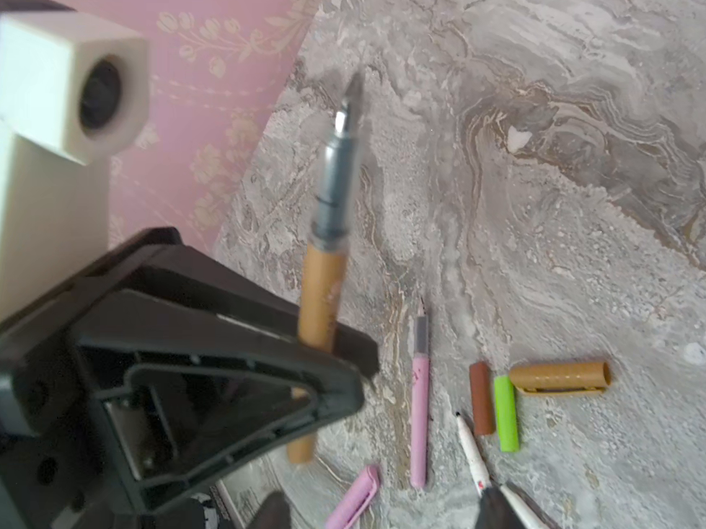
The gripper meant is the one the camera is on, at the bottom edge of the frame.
(1) What left-right and up-down translation of the end effector aligns it with the tan-brown pen near x=326, y=257, leaving depth alone? Reply in plain English.
Solution: Roughly 15 mm left and 26 mm up.
(2) how far is the tan-brown pen near x=326, y=257 in front of gripper along the direction its pointing
Reply in plain English.
Solution: 53 mm ahead.
(3) Could you estimate how far the pink pen near x=422, y=320 is from the fingertips of the gripper? Reply in plain English.
Solution: Looks like 274 mm.
